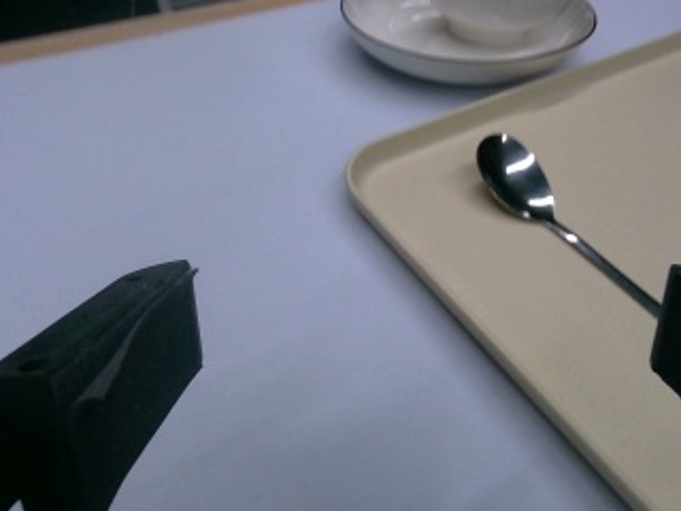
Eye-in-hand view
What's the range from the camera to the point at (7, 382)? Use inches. 2.2 inches, roughly.
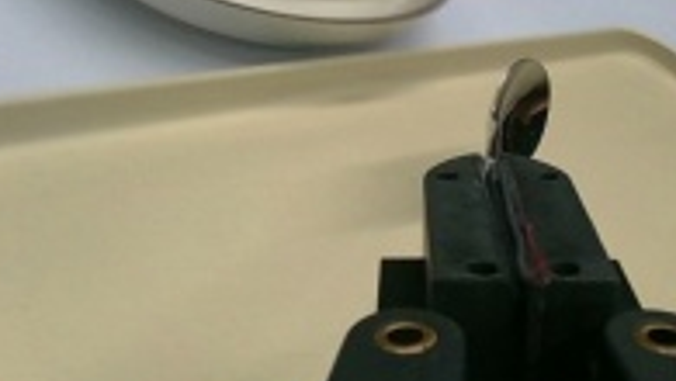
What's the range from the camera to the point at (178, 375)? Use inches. 7.3 inches, roughly.
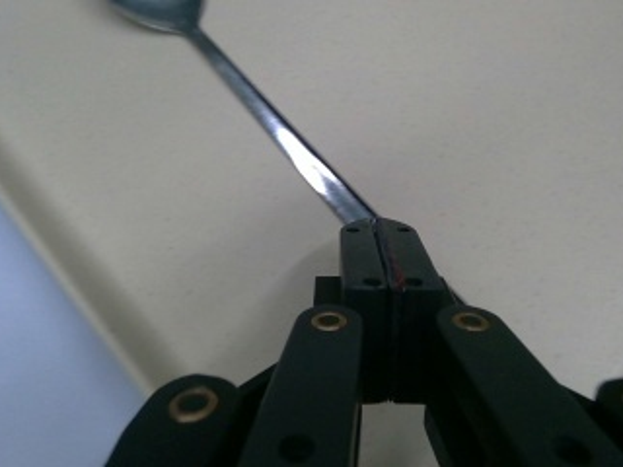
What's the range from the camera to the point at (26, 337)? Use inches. 4.5 inches, roughly.
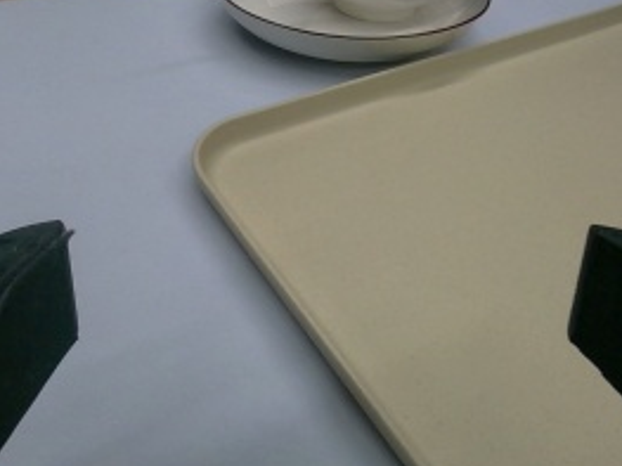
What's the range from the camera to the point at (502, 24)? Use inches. 14.8 inches, roughly.
